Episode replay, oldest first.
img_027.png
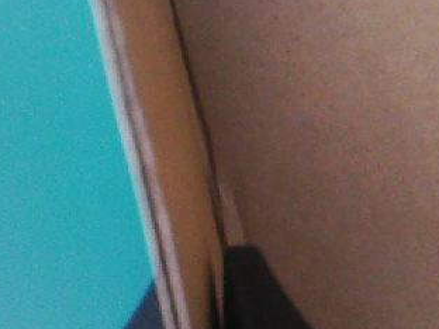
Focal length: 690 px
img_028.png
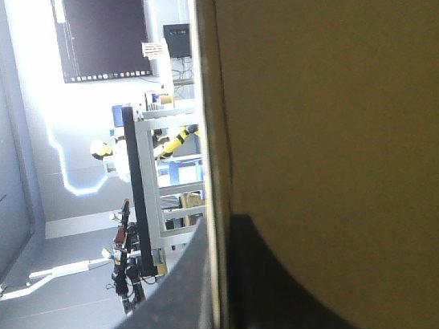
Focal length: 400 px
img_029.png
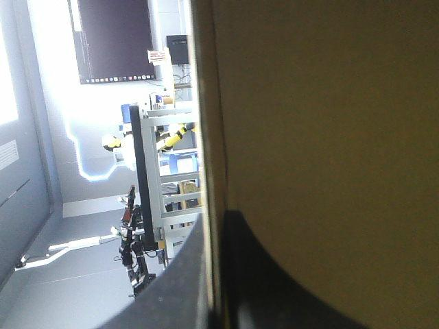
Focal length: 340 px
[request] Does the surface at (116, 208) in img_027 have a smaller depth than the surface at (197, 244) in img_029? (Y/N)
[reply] N.
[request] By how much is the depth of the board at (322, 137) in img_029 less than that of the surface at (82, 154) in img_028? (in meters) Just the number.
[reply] 5.195
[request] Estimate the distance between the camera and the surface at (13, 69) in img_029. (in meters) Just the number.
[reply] 4.512
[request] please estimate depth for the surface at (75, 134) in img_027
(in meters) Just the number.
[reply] 0.381
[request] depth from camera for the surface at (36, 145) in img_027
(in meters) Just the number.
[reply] 0.408
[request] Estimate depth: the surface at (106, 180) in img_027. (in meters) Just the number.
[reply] 0.379
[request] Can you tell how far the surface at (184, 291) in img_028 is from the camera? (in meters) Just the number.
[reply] 0.079
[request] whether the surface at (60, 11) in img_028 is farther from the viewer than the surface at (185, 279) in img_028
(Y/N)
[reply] Y.
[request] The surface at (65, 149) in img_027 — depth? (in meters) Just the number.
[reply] 0.392
